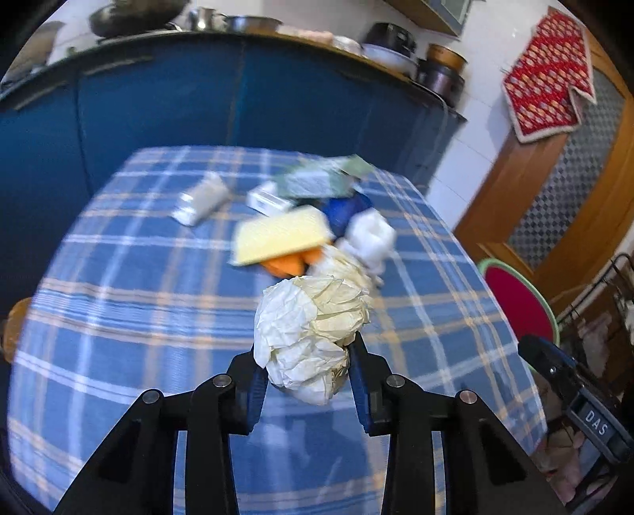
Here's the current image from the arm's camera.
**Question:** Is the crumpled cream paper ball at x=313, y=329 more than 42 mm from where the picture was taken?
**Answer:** yes

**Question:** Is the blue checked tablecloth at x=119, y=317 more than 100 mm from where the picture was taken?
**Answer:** yes

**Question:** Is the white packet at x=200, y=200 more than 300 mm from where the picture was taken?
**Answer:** no

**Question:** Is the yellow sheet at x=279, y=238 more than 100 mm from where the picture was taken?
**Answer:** yes

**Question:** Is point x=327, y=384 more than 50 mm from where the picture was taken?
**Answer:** yes

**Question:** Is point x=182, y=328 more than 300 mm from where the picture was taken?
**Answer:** no

